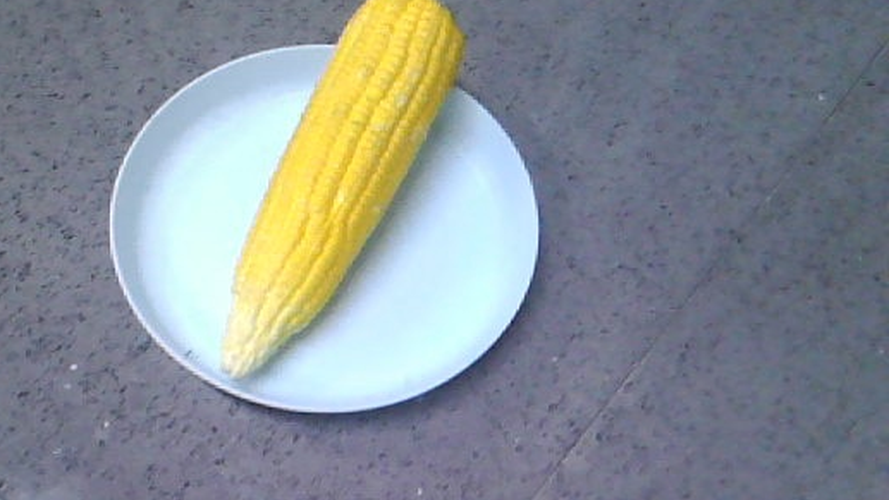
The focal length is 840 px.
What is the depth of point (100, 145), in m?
0.402
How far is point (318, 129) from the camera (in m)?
0.345
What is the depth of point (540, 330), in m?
0.373
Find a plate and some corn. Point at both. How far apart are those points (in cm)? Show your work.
Plate: at (435, 287), depth ≈ 37.6 cm
Corn: at (382, 90), depth ≈ 34.5 cm
Difference in the image plane ≈ 8.1 cm
Depth difference = 37.6 − 34.5 = 3.1 cm
Distance = √(difference in the image plane² + depth difference²) = √(8.1² + 3.1²) = 8.7 cm
